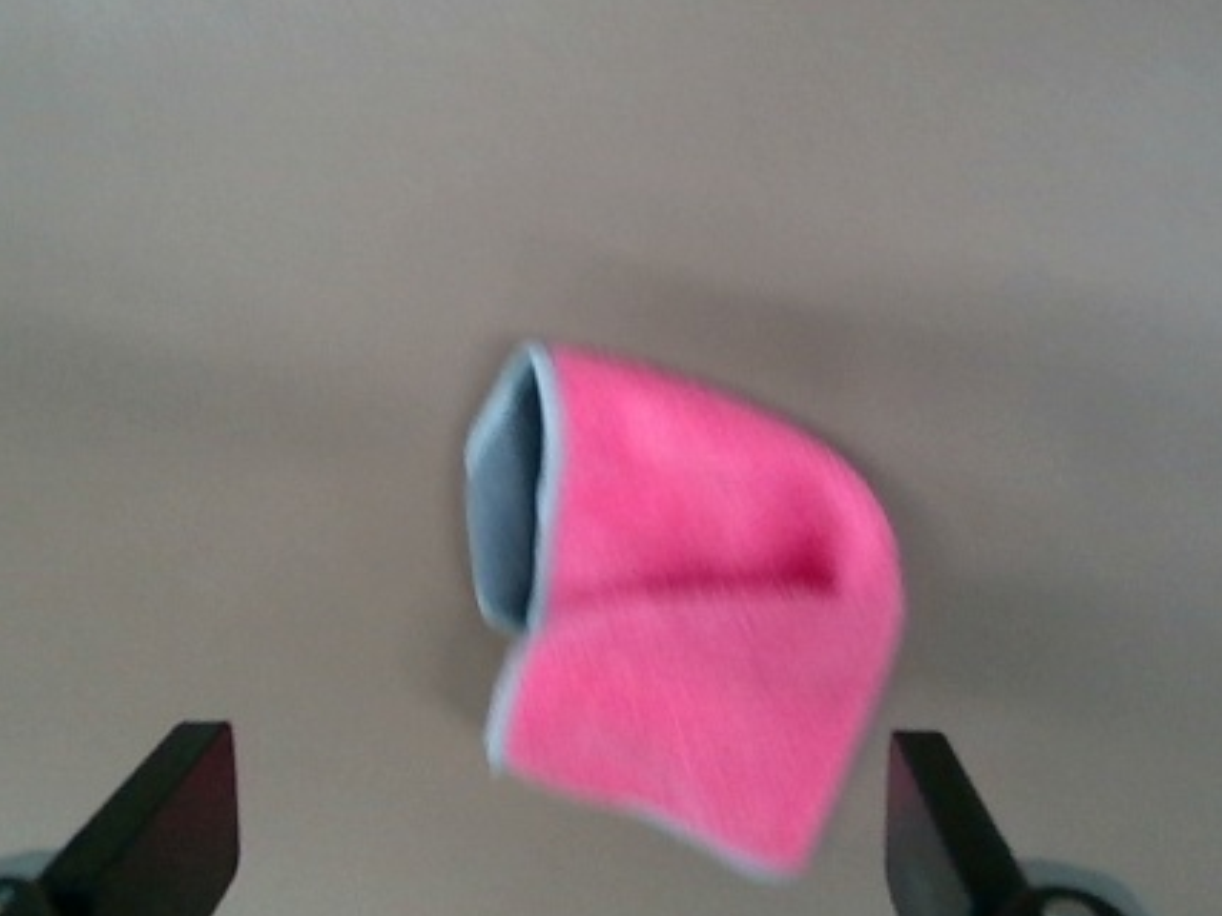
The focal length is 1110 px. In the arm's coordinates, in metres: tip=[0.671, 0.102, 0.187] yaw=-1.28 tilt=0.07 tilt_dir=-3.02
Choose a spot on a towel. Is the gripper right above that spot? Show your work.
Towel: at (685, 565)
Going straight down, the gripper lands at: (610, 441)
Error right in the image ≈ 0.022 m
Error up in the image ≈ -0.040 m
Image right, in the arm's axes = (cos(yaw), sin(yaw)) = (cos(-1.28), sin(-1.28)) = (0.287, -0.958)
Image up, in the arm's axes = (-sin(yaw), cos(yaw)) = (0.958, 0.287)
Move = error right * image right + error up * image up = 0.022 * (0.287, -0.958) + (-0.040) * (0.958, 0.287) = (-0.032, -0.033) m
Target = tip + move = (0.671, 0.102) + (-0.032, -0.033) = (0.639, 0.069) m
Length of the move = sqrt((-0.032)^2 + (-0.033)^2) = 0.046 m
Lined up (within 0.02 m)? 0.046 >= 0.02, so no
